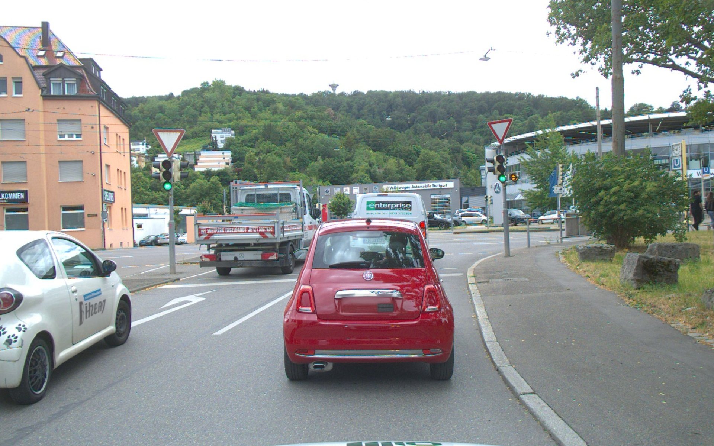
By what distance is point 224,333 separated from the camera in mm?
8049

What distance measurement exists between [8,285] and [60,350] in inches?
37.2

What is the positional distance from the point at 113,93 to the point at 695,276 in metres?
54.1

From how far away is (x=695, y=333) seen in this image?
6894mm

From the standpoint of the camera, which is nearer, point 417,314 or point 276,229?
point 417,314

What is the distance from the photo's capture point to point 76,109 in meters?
48.4

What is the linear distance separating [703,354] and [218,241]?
10760 mm

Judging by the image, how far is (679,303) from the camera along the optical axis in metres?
8.25

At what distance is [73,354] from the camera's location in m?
5.93

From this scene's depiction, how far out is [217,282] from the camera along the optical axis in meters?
14.3

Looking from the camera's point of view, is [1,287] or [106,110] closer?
[1,287]

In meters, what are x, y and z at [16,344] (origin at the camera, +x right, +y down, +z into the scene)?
(-2.74, 0.95, 4.76)

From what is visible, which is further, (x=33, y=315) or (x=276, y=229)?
(x=276, y=229)

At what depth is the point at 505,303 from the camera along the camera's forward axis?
9.46 m

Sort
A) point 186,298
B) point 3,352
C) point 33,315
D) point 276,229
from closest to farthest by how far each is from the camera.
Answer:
point 3,352, point 33,315, point 186,298, point 276,229

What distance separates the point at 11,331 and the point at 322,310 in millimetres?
2480

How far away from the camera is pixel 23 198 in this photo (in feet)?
155

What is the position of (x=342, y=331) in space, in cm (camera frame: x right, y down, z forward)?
(-17, 91, 511)

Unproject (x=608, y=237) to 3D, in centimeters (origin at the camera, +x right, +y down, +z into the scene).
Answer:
(681, 47, 1662)

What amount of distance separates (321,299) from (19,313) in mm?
2463

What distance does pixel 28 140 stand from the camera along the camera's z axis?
47.4 m

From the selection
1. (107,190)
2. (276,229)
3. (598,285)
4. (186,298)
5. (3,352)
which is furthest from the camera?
(107,190)

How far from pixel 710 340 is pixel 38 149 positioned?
167 ft
